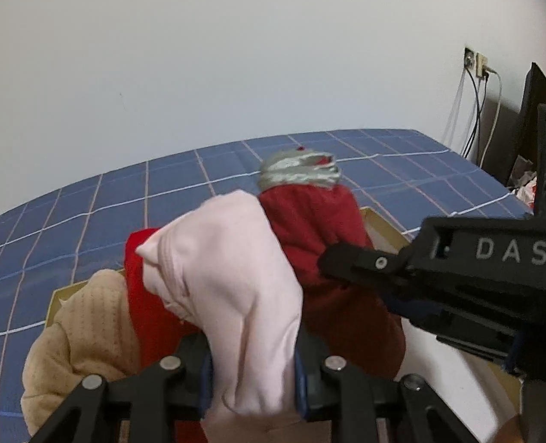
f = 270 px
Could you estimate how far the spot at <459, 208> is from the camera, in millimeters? 320 millimeters.
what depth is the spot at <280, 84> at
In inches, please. 17.7 inches.
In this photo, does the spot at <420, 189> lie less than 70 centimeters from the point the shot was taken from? Yep.
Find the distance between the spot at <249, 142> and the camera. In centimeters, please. 48.1 centimeters.
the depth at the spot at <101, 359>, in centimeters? 11.2 centimeters.
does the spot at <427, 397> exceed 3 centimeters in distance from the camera Yep.
